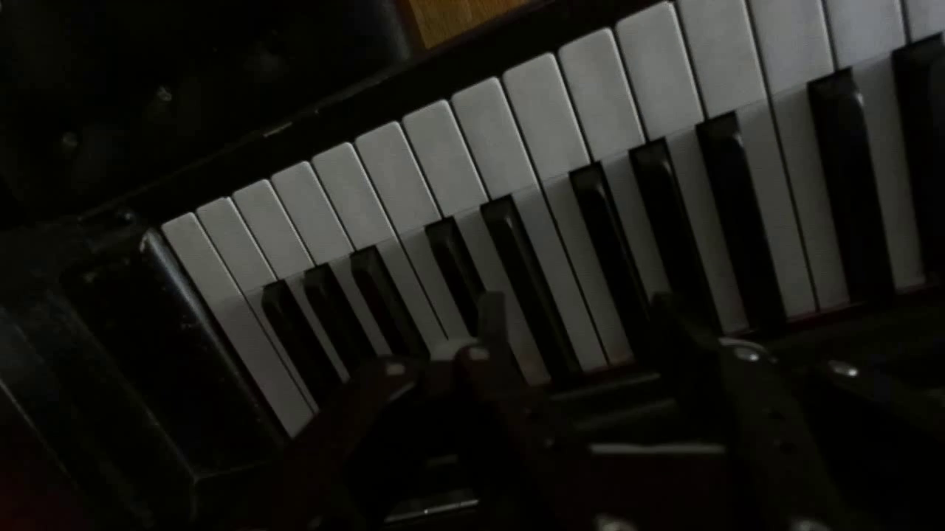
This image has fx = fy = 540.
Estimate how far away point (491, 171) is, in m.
0.238
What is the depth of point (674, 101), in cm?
21.5
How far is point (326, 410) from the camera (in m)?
0.104
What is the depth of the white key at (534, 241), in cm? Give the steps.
Real size ≈ 14.3 cm
Edge pixels: (472, 86), (587, 370)
Size in pixels = √((587 − 472)² + (370 − 86)²) = 306 px
Depth = focal length × real size ÷ size in pixels = 540 × 14.3 ÷ 306 = 25.2 cm
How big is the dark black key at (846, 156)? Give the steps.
Real size ≈ 9.6 cm
Edge pixels: (831, 75), (874, 300)
Size in pixels = √((874 − 831)² + (300 − 75)²) = 229 px
